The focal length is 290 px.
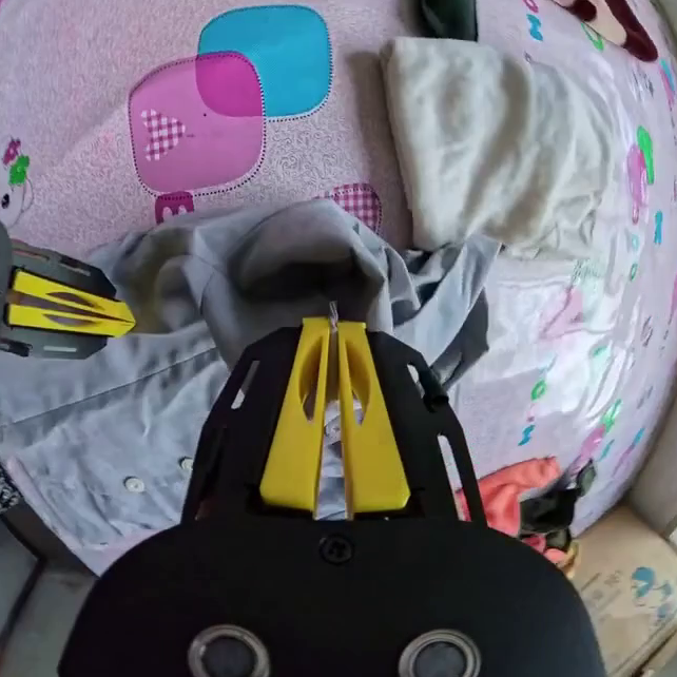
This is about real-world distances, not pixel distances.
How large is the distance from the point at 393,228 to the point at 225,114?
19.8 centimetres

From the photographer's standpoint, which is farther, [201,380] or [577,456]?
[577,456]

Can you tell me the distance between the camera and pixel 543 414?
1.533 feet

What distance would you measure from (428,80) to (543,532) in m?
0.900

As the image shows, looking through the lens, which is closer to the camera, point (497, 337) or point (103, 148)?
point (103, 148)

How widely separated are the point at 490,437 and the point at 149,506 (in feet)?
1.713

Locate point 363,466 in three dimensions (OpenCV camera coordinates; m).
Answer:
(0.006, 0.031, 0.067)

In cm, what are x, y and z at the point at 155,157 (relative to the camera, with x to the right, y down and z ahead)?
(-16.6, -16.1, 20.3)

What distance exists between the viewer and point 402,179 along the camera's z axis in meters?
0.265

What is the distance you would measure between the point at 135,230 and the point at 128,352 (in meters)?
0.119

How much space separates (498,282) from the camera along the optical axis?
0.334 meters

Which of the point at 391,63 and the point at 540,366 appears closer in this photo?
the point at 391,63

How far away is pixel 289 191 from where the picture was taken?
24.6cm

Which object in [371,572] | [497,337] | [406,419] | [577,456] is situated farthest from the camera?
[577,456]

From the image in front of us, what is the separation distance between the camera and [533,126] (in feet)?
0.707

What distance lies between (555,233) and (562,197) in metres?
0.045

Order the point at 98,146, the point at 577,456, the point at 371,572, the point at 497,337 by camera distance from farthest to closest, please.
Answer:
the point at 577,456
the point at 497,337
the point at 98,146
the point at 371,572

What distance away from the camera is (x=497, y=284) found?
1.099 ft

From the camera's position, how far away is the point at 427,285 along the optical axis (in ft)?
0.835

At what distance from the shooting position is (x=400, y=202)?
27.4cm

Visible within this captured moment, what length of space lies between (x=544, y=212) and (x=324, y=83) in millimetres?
274

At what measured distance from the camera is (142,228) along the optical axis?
0.225 meters

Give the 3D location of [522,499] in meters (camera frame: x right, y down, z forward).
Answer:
(0.438, 0.389, 0.571)
